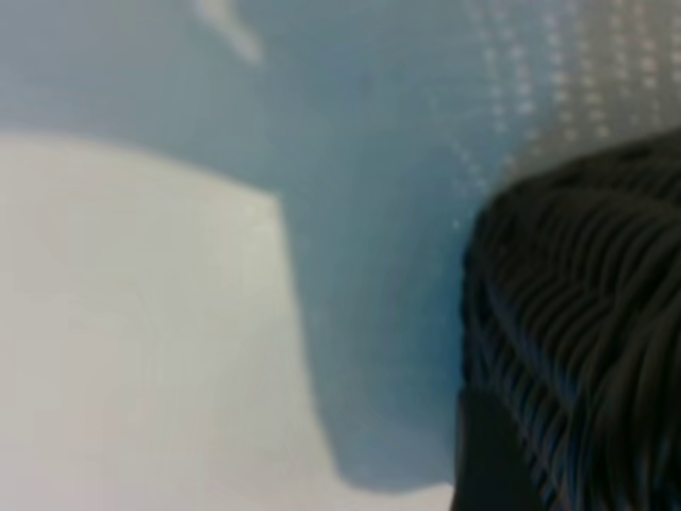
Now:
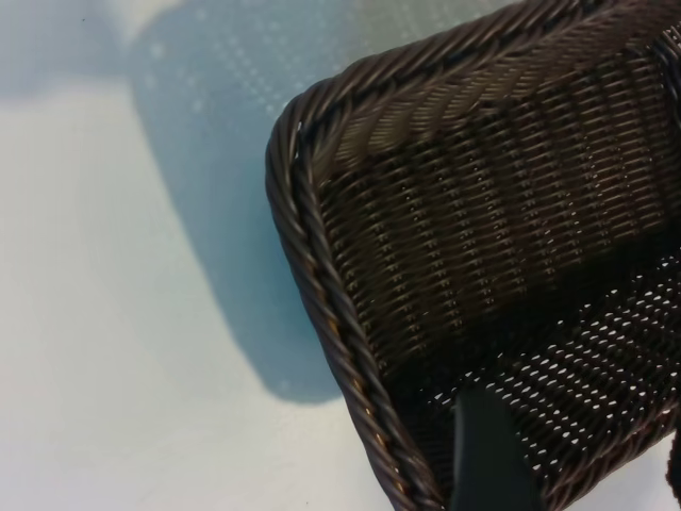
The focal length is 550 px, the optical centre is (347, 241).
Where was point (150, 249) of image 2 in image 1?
[176, 313]
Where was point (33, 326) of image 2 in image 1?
out of view
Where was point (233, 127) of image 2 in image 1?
[360, 142]
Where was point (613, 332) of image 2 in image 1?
out of view
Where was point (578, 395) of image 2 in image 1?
out of view
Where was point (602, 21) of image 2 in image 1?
out of view
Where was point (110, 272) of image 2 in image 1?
[103, 341]
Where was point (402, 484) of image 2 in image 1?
out of view
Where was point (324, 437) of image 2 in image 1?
out of view
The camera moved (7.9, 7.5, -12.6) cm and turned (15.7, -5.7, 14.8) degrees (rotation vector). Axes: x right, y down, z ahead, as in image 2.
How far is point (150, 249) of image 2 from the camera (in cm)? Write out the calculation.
Match in image 1: (176, 313)
Lens distortion: small
Corrected for the turn = (176, 313) rotated by (-15.7, 5.7, -14.8) degrees = (267, 509)
Disparity in y = 509 - 249 = 260 px
Pixels from centre = 509 - 241 = 268 px
Depth = (focal length × move down - pixels from centre × move ahead) / disparity = (550 × 7.5 - 268 × (-12.6)) / 260 = (4125 - (-3376.8)) / 260 = 7501.8 / 260 = 28.9 cm
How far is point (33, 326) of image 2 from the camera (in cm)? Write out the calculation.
Match in image 1: out of view, so can't triangulate
Estimated depth ≈ 27.3 cm
